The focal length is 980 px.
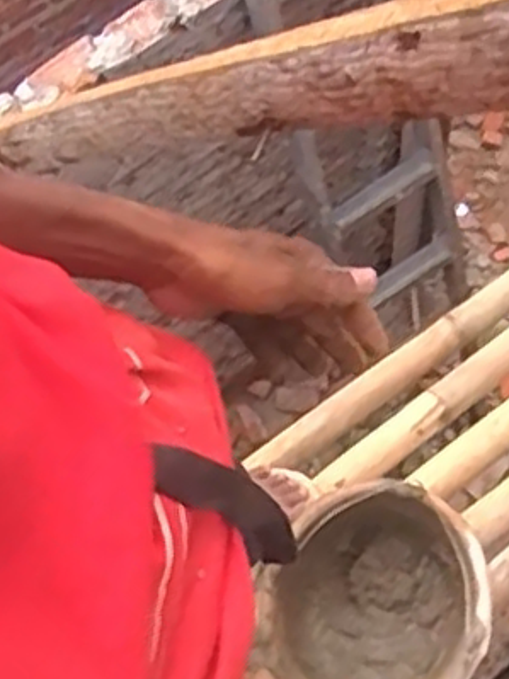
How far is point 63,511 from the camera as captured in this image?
41.3 centimetres

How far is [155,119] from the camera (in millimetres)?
672

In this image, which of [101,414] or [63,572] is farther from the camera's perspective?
[101,414]

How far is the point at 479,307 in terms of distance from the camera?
148.6 cm

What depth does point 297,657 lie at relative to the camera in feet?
4.005

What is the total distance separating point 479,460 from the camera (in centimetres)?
141.9

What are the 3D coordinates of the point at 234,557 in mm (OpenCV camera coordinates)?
(-10, 113, 522)

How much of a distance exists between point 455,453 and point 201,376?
91.8 cm

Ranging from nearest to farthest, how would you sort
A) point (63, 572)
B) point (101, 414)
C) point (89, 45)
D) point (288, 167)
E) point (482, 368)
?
point (63, 572) < point (101, 414) < point (482, 368) < point (89, 45) < point (288, 167)

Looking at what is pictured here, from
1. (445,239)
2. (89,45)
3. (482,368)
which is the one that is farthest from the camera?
(445,239)

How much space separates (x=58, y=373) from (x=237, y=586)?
159 mm

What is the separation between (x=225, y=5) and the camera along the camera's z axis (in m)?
1.802

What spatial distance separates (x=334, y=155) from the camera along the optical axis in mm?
2608

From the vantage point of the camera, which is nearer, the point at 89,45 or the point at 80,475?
the point at 80,475

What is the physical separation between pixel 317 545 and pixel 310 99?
91.5 cm

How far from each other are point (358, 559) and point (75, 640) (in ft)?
3.084

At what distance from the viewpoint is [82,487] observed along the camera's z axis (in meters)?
0.429

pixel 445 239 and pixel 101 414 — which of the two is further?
pixel 445 239

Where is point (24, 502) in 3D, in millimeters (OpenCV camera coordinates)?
(-88, 62, 390)

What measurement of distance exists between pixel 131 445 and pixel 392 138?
2.363m

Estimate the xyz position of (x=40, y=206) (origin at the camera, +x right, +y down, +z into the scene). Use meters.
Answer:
(-0.115, -0.072, 0.532)

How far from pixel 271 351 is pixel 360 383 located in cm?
82.5

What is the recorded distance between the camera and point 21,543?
0.382m
